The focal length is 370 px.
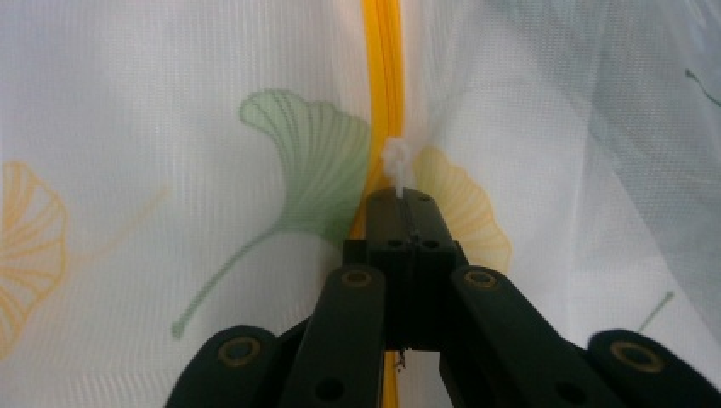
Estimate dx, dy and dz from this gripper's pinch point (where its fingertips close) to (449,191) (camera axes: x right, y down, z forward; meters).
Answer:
(0.020, -0.013, 0.006)

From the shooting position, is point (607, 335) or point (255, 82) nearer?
point (607, 335)

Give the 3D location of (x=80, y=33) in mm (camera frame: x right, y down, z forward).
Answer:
(-71, -44, 93)

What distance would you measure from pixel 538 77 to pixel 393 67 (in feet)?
0.204

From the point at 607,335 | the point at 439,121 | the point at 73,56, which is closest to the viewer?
the point at 607,335

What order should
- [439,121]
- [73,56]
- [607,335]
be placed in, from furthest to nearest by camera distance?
[439,121] → [73,56] → [607,335]

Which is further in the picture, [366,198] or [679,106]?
[679,106]

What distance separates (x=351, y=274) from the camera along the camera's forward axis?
0.074m

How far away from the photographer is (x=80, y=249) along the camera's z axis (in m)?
0.095

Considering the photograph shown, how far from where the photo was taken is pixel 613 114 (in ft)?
0.457

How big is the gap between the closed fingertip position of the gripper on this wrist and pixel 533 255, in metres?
0.061

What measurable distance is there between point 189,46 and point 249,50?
16 mm

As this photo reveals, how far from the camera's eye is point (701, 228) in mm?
143

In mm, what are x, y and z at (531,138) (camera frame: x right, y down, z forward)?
(63, -24, 134)

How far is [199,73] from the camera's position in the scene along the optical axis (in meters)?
0.103

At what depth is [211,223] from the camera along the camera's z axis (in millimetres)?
105

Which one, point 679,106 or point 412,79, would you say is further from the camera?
point 679,106

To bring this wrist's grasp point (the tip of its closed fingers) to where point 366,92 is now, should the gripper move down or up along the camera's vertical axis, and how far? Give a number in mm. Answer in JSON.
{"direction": "up", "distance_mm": 39}

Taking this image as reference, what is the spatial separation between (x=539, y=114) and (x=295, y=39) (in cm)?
8.9

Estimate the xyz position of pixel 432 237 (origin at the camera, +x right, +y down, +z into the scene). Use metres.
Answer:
(0.017, 0.007, 0.084)

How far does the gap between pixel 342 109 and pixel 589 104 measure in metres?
0.099

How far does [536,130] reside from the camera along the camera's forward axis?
13.4 centimetres

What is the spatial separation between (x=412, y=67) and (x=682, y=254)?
13.0cm

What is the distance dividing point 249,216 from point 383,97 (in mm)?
52

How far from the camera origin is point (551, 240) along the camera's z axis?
5.43 inches

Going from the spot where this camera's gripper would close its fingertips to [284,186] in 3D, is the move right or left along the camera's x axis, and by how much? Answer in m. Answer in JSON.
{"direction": "left", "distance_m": 0.030}

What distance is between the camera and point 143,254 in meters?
0.100
